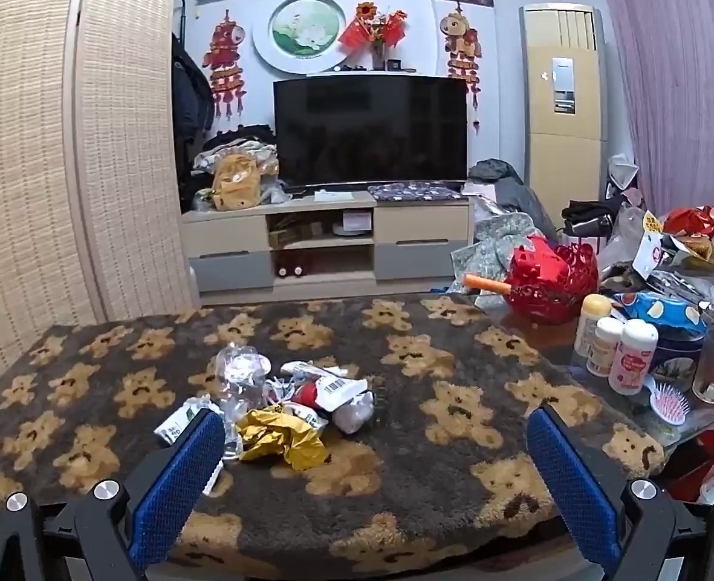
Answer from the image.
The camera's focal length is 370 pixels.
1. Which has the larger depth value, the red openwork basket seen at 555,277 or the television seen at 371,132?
The television
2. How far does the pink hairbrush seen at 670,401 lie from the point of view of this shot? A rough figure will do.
0.4m
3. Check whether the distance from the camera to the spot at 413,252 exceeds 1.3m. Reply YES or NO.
YES
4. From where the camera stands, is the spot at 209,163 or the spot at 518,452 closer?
The spot at 518,452
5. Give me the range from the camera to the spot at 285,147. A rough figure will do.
1.9m
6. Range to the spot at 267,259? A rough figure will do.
1.8m
